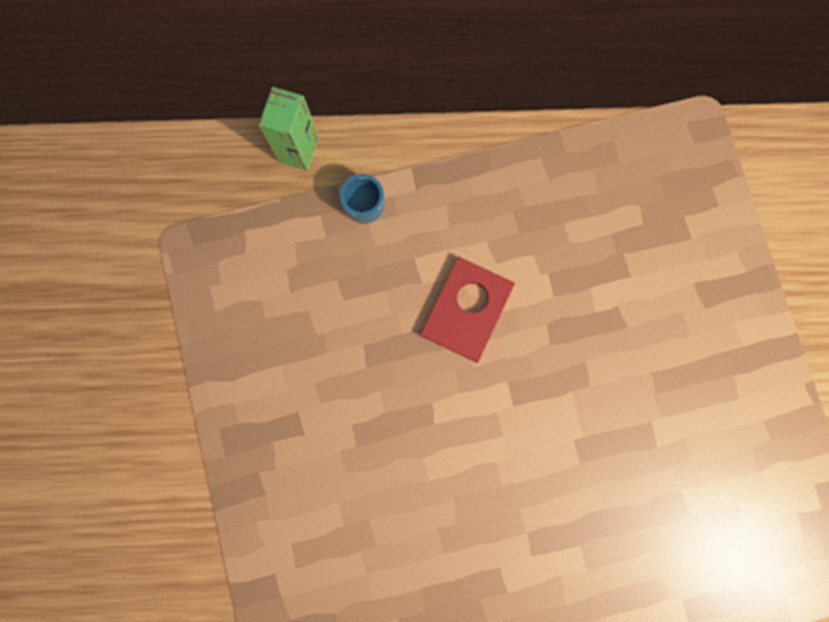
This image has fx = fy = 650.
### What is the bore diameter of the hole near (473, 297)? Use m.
0.027 m

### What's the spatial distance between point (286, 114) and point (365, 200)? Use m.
0.104 m

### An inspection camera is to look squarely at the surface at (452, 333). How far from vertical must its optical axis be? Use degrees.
0 degrees

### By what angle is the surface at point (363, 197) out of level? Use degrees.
0 degrees

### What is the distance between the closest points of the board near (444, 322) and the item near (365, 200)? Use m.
0.076 m

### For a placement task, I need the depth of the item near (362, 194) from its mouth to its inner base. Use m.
0.024 m

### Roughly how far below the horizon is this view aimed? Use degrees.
82 degrees

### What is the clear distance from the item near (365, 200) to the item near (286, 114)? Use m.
0.041 m

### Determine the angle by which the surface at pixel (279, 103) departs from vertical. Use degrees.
90 degrees

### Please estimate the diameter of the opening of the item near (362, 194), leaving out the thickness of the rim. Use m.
0.030 m

